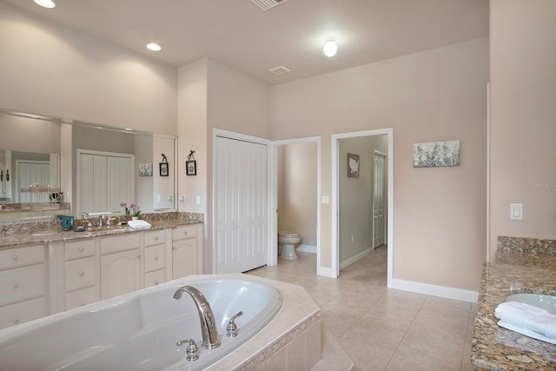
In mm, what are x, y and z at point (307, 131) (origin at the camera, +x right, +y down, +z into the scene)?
(428, -792, 4391)

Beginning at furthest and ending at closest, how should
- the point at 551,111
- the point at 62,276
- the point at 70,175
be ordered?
the point at 70,175 → the point at 62,276 → the point at 551,111

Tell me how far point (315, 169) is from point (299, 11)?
3.41 m

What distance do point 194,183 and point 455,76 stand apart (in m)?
3.34

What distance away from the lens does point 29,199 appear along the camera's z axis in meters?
2.84

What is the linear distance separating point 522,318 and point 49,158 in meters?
3.73

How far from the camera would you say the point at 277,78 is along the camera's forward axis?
4449mm

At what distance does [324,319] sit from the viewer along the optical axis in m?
2.84

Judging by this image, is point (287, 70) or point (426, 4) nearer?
point (426, 4)

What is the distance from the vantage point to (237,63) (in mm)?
3932

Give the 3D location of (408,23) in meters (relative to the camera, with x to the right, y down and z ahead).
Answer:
(1.27, -1.57, 2.91)

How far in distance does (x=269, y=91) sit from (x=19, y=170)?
130 inches

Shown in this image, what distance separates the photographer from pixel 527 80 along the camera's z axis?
191cm

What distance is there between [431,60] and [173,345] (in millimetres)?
3843

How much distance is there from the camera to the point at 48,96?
9.53ft

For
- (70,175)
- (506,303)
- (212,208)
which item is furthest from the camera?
(212,208)

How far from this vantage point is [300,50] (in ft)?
11.6

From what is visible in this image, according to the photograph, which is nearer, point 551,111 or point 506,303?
point 506,303

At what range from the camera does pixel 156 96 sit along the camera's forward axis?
3.81 meters

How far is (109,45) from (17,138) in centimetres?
137

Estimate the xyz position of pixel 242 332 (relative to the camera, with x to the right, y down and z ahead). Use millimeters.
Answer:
(-171, 714, 1452)

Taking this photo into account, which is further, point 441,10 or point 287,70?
point 287,70

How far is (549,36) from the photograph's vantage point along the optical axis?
73.5 inches
